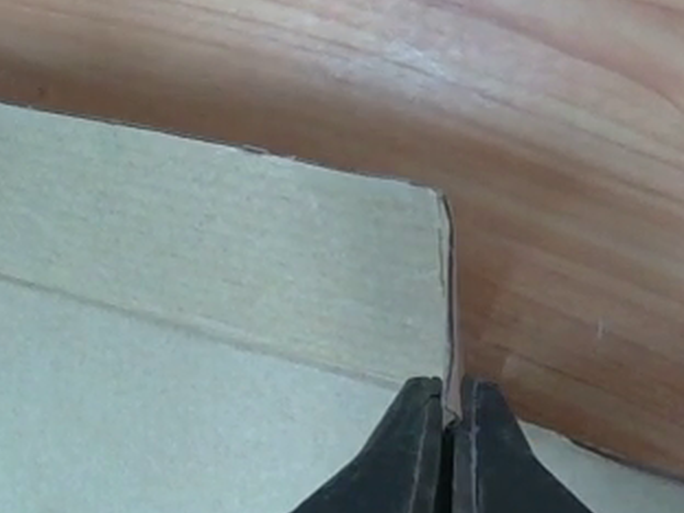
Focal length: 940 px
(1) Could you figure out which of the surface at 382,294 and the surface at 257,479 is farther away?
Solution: the surface at 257,479
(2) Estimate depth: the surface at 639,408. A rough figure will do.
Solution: 168 millimetres
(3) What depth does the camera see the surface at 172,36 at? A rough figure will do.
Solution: 186 millimetres
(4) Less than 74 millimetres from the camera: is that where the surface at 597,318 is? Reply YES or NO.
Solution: NO
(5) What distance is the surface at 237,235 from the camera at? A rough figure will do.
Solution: 182 millimetres
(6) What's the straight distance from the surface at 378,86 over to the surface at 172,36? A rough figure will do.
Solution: 43 millimetres
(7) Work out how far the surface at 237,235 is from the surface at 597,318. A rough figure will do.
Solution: 69 millimetres
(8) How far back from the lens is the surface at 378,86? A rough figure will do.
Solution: 172 millimetres
